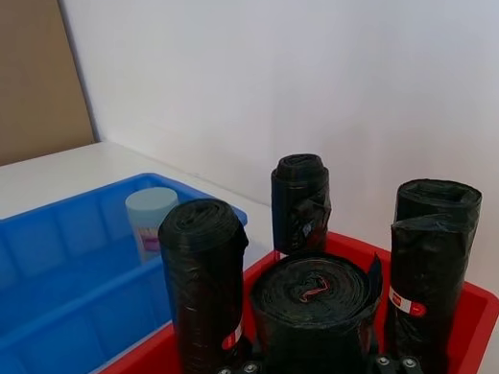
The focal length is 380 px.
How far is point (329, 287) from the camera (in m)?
0.138
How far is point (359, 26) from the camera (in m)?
0.363
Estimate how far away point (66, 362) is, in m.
0.274
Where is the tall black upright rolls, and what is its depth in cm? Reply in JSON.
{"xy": [201, 274], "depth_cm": 18.1}
